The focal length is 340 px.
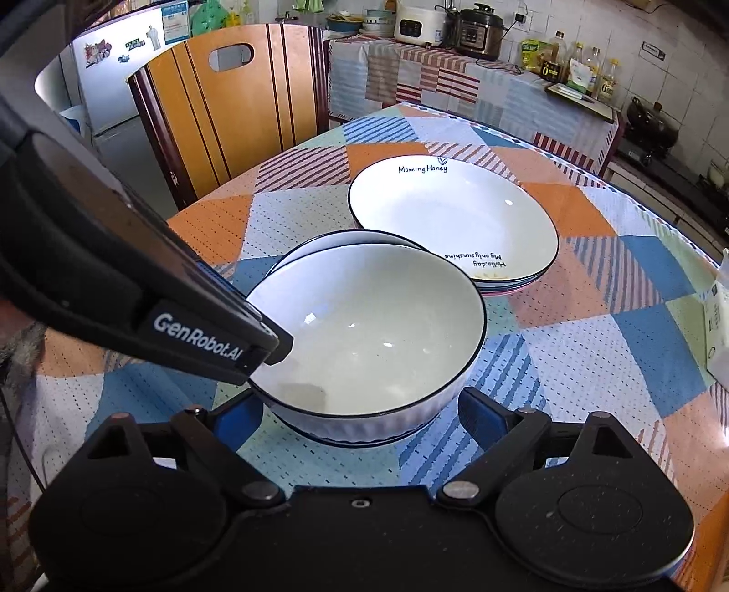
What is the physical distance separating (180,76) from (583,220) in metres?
0.68

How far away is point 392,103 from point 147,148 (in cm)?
106.5

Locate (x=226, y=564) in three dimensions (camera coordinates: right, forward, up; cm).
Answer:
(-1.9, 3.7, -3.6)

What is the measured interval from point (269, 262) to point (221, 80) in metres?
0.45

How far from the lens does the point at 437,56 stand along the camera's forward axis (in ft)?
3.45

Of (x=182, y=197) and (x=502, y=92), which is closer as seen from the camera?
(x=182, y=197)

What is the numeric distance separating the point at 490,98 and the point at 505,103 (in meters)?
0.07

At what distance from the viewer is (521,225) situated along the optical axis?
0.30 meters

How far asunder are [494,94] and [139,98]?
1.20 m

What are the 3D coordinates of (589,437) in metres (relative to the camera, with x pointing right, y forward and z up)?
(0.059, 0.068, -0.031)

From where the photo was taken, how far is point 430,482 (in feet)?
0.64

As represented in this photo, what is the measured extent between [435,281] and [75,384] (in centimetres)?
30.4

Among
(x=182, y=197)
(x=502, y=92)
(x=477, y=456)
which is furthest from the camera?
(x=502, y=92)

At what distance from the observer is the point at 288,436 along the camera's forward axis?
0.21 meters

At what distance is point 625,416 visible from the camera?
21.4 cm

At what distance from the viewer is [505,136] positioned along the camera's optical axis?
1.751 feet

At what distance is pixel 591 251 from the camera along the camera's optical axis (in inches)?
13.45

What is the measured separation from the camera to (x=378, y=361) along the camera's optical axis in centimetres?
14.4

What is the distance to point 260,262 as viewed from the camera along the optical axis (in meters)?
0.31

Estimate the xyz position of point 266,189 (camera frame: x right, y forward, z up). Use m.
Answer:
(-0.115, 0.391, 0.158)

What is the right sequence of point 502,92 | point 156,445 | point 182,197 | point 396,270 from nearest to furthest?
point 156,445, point 396,270, point 182,197, point 502,92

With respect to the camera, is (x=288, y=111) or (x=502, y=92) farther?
(x=502, y=92)

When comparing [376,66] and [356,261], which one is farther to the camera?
[376,66]
